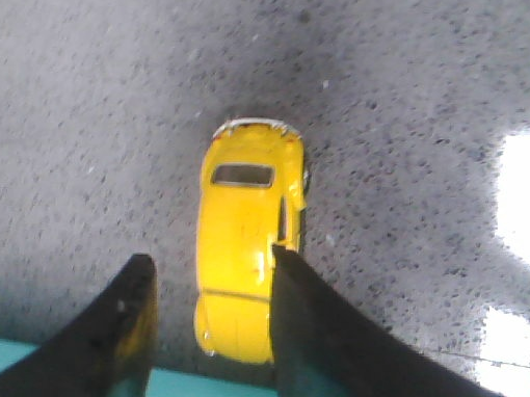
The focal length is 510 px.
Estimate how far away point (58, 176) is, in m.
0.273
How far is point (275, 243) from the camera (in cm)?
20.1
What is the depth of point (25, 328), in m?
0.286
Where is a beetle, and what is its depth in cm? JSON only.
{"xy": [244, 241], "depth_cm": 20.3}
